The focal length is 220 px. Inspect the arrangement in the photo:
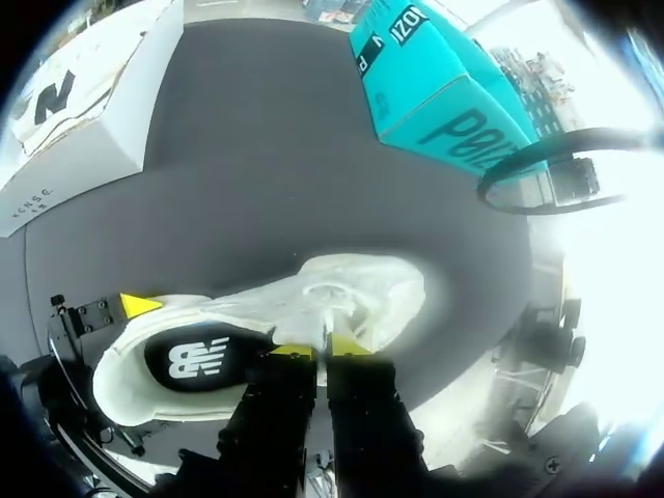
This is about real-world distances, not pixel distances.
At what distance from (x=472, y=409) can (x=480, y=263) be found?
252.6 centimetres

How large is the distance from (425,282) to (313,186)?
19.4 cm

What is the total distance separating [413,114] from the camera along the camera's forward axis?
0.197m

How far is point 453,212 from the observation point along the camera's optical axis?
0.313m

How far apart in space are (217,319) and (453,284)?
32.5 centimetres

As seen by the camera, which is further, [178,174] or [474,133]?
[474,133]

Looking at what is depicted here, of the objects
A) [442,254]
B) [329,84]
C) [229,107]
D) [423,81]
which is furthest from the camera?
[442,254]

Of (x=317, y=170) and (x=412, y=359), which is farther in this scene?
(x=412, y=359)

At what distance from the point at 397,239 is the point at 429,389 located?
0.836 ft

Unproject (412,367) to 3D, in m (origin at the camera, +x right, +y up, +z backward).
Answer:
(0.124, -0.168, -0.263)

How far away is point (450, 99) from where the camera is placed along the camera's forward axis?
0.158 m

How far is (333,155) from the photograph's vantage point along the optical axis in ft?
0.780

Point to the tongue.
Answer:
[316,312]

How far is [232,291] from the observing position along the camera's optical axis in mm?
190

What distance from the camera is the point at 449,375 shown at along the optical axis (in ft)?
0.971

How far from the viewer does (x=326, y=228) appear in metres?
0.228

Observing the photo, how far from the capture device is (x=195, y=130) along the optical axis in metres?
0.180

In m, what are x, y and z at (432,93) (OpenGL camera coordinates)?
(0.107, 0.157, -0.159)
